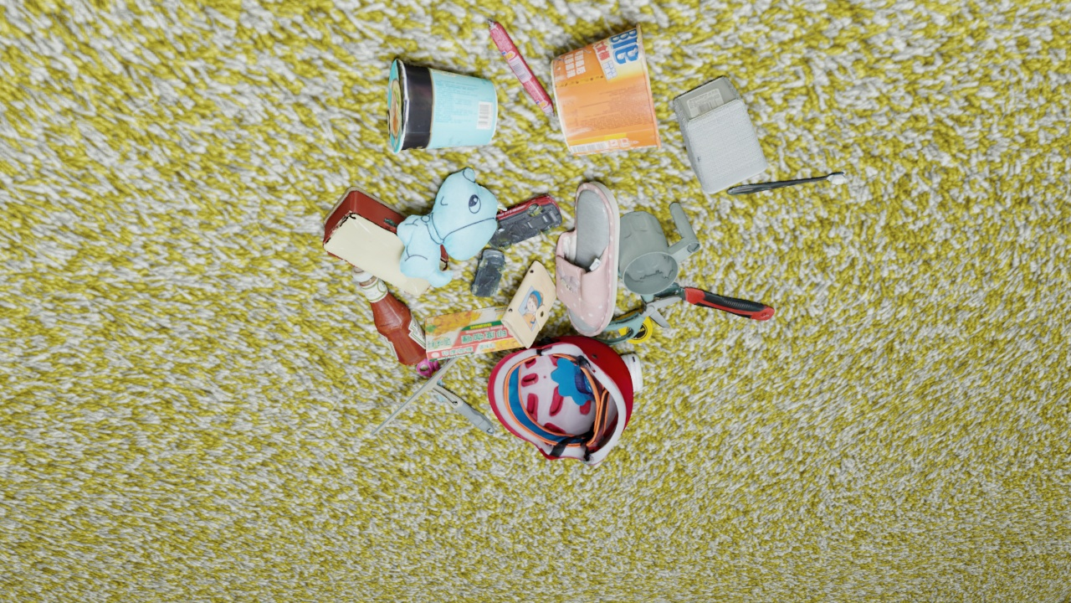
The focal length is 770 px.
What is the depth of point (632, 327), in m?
1.289
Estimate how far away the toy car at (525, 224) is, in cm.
110.9
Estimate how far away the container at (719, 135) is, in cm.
102.2
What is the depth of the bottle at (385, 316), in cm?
119.3
